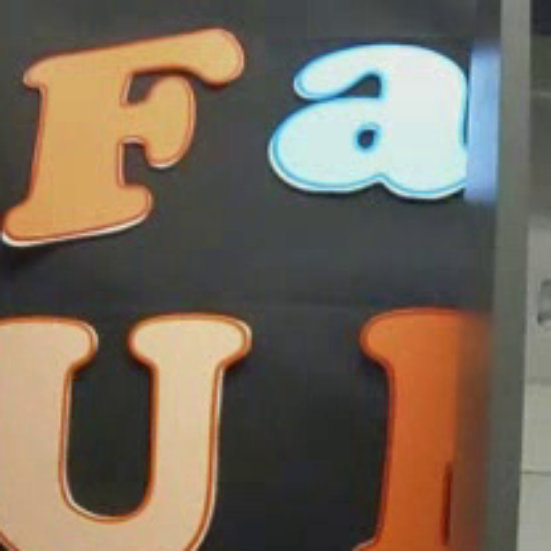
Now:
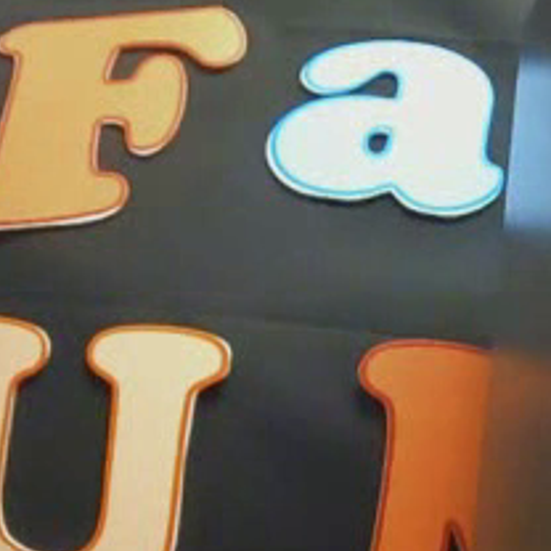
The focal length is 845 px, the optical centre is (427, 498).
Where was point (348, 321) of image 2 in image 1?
[350, 298]
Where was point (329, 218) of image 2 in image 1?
[329, 209]
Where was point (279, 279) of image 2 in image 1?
[289, 266]
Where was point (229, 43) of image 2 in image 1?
[228, 61]
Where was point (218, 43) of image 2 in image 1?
[219, 61]
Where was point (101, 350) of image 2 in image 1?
[141, 339]
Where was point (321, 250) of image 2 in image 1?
[324, 237]
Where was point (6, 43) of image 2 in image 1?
[32, 76]
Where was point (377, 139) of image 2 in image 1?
[366, 135]
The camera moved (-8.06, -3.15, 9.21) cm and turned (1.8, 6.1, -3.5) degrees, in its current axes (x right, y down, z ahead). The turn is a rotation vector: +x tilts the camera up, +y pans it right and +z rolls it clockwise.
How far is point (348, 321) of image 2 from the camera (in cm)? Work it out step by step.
Match in image 1: (350, 298)
Lens distortion: too large to triangulate
Depth ~ 72.7 cm
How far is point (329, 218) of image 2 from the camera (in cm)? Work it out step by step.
Match in image 1: (329, 209)
Lens distortion: too large to triangulate
Depth ~ 73.7 cm
